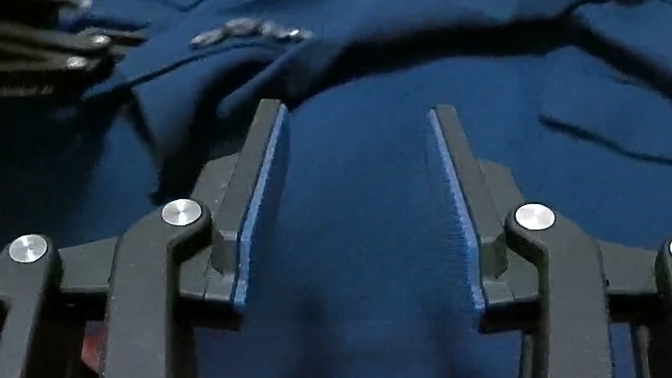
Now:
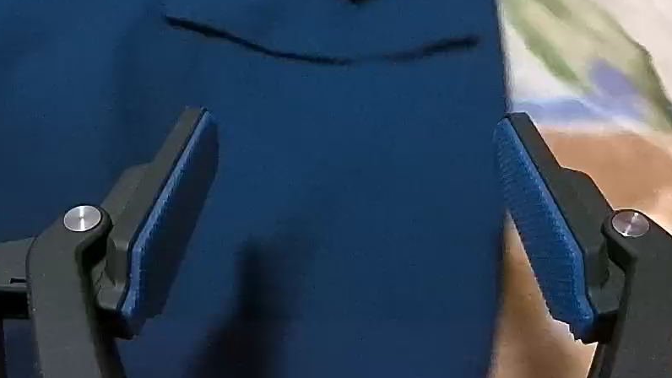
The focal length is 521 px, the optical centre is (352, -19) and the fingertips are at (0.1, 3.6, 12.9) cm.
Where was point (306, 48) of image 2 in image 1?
[658, 151]
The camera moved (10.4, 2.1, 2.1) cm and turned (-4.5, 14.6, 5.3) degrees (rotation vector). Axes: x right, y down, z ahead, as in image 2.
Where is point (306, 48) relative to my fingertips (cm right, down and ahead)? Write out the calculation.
Same point in image 1: (658, 151)
Lens distortion: too large to triangulate
Estimated depth ≈ 20.1 cm
Right of the camera = (x − centre x) × depth / focal length = (306 − 352) × 20.1 / 521 = -1.8 cm
Down from the camera = (y − centre y) × depth / focal length = (48 − (-19)) × 20.1 / 521 = 2.6 cm
Offset = (right, down, depth) − fingertips = (-1.8, 2.6, 20.1) − (0.1, 3.6, 12.9) = (-1.9, -1.0, 7.2) cm
Would the fingertips close on that exact spot? no
